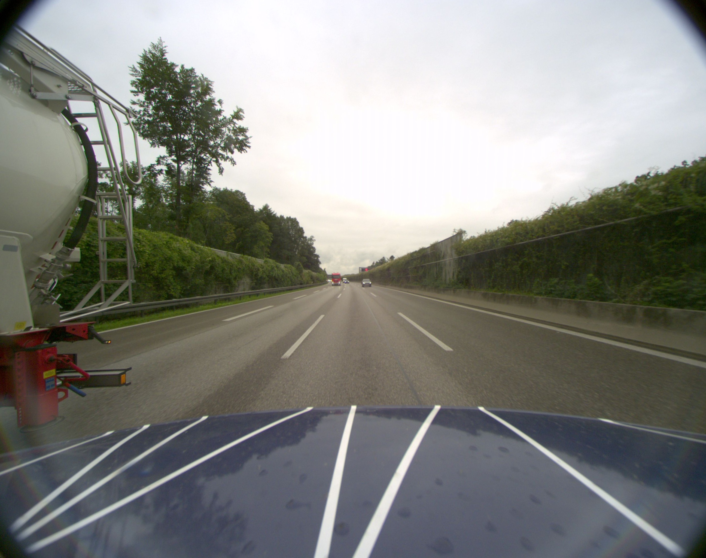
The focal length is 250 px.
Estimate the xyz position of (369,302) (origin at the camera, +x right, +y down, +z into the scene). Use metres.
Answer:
(1.04, 1.46, 17.10)

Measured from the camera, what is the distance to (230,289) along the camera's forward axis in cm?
2251

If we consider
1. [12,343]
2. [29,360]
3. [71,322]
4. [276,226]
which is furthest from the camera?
[276,226]

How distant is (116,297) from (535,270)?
12399 mm

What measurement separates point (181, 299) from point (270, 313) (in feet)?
23.5

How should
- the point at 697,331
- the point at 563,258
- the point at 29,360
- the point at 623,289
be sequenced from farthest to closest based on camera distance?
the point at 563,258 > the point at 623,289 > the point at 697,331 > the point at 29,360

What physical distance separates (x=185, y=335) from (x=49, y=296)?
21.2 ft

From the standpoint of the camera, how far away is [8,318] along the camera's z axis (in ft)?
6.72

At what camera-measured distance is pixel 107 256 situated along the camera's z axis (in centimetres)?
308

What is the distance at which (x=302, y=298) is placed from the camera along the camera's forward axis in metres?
22.7

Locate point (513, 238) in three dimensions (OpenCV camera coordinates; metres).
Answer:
(6.82, -1.85, 10.60)

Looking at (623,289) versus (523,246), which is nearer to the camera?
(623,289)

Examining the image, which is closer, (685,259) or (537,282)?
(685,259)

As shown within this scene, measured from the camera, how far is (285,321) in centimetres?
1034

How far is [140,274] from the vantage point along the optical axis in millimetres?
3174

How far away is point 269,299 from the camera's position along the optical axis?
74.2 feet

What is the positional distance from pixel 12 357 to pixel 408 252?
3213cm

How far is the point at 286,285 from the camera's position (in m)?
39.9

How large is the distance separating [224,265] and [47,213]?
1976 centimetres

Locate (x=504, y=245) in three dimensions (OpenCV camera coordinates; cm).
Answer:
(674, -161, 1113)

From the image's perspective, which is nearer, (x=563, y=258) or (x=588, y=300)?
(x=588, y=300)

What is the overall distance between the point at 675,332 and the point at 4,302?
9555mm

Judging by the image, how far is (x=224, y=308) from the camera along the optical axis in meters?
16.6
